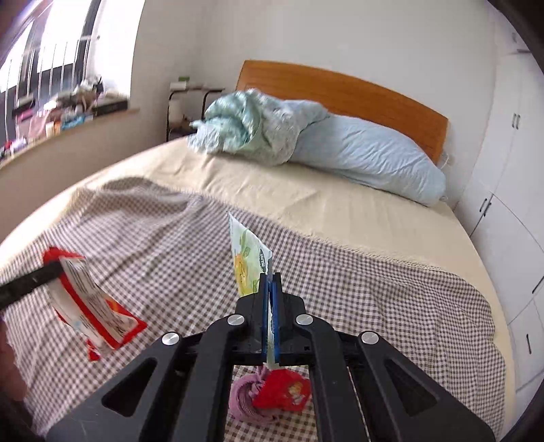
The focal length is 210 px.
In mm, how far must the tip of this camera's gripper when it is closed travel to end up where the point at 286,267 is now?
339

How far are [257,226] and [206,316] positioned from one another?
28.3cm

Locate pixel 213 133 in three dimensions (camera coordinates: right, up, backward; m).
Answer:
(-0.271, 0.438, -0.901)

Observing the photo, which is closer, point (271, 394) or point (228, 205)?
point (271, 394)

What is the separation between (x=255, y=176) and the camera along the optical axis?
0.83 metres

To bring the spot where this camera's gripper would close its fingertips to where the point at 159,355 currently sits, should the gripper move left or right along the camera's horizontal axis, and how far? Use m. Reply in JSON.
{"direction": "left", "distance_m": 0.039}

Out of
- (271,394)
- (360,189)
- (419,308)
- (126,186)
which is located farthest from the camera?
(360,189)

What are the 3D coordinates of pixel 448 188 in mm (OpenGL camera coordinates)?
(1595, 328, -1349)

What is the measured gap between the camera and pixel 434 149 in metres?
1.18

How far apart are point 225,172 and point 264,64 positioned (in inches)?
48.55

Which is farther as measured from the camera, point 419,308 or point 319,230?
point 319,230

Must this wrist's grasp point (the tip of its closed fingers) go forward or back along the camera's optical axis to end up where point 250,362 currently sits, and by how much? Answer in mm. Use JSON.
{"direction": "back", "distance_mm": 62}

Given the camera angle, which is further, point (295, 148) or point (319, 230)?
point (295, 148)

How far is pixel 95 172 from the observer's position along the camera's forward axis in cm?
108.6

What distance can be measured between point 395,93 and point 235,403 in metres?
1.83

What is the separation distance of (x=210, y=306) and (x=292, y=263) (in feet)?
0.69

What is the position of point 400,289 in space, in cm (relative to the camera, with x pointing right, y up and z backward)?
(32.0, -15.8, -43.0)

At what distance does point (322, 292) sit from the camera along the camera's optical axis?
414 mm

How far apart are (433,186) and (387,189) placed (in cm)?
26.1

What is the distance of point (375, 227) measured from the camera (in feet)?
2.16

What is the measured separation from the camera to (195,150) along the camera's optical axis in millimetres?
956

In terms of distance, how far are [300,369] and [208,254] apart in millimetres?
301

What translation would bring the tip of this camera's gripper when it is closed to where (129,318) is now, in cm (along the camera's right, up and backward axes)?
(-18.0, -8.1, -7.2)

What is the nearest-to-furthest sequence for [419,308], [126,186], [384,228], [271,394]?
[271,394]
[419,308]
[126,186]
[384,228]

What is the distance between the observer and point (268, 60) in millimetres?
1354

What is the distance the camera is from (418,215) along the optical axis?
80.4cm

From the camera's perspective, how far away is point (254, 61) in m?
1.35
